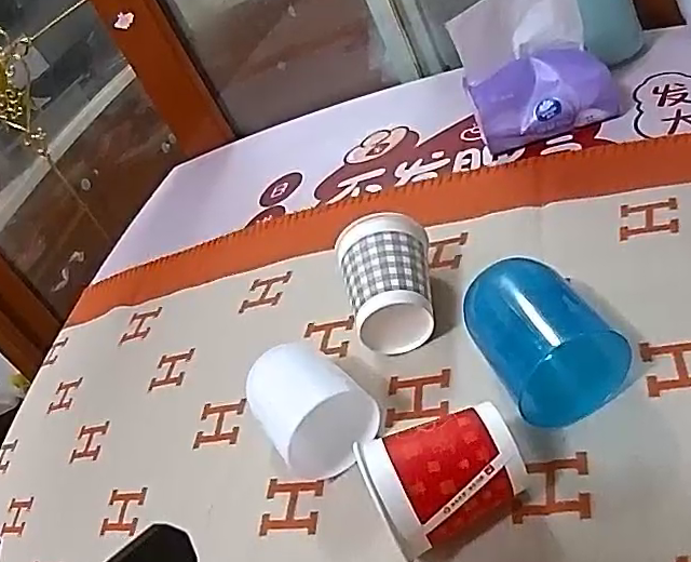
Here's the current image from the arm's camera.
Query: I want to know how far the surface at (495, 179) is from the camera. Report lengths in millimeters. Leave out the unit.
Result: 590
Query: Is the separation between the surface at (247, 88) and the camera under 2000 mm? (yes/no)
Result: yes
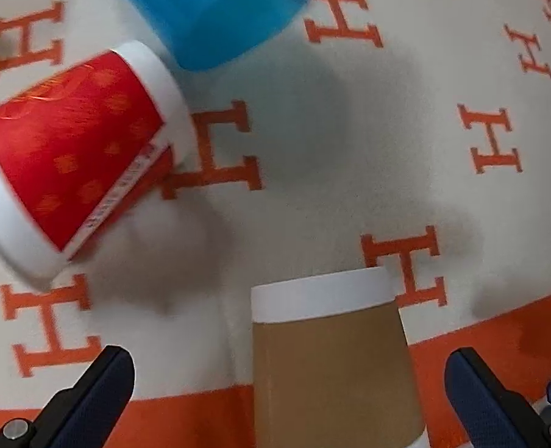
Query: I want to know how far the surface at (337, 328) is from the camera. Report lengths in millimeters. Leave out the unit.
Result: 110
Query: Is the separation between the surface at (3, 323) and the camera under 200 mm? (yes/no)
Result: yes
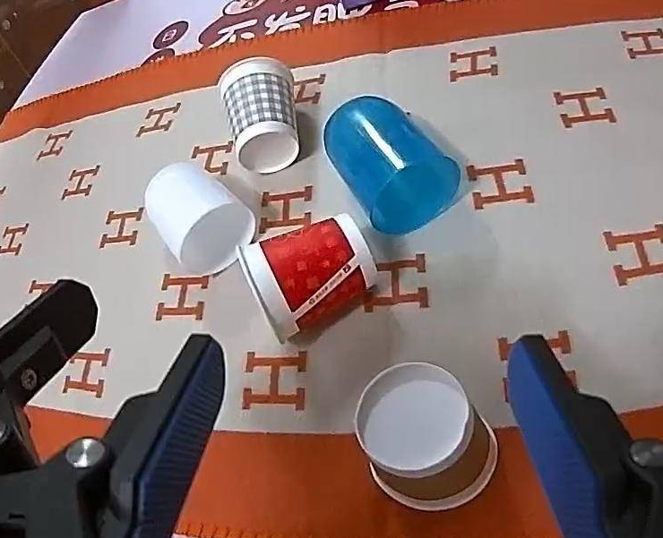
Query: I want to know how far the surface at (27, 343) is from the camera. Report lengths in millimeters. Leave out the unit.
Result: 123
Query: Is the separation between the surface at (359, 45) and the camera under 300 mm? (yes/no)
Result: no
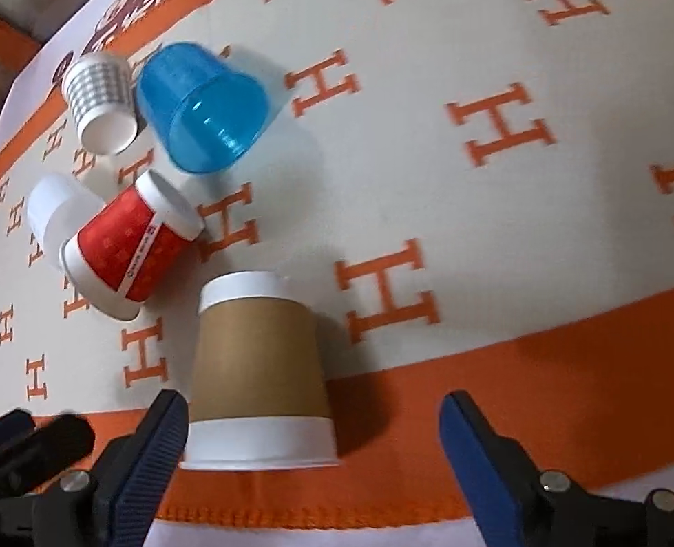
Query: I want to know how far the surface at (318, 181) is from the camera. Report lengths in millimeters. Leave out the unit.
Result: 236
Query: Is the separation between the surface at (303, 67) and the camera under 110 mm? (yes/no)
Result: no
